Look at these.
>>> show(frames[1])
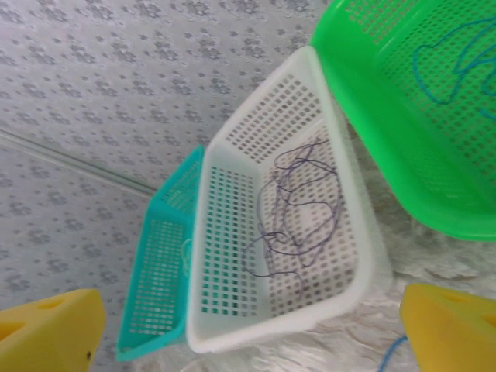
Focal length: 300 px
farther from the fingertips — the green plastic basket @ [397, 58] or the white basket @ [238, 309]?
green plastic basket

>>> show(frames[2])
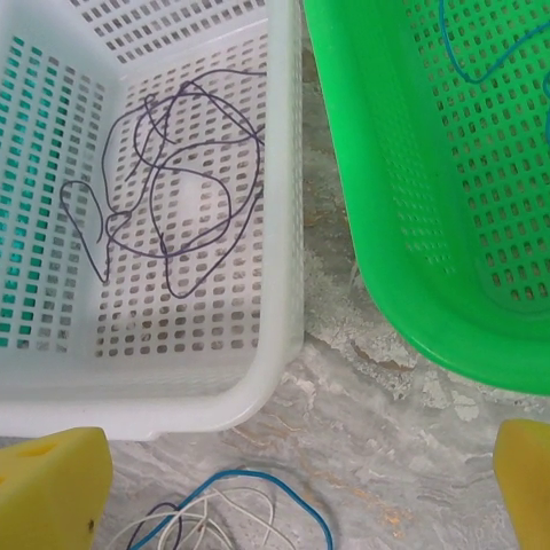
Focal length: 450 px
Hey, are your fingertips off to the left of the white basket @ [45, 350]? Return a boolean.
False

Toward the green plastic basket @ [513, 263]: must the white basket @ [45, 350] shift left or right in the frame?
right

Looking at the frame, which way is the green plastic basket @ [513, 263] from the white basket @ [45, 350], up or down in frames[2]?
up

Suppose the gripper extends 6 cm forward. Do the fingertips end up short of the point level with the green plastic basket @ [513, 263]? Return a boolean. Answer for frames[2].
True

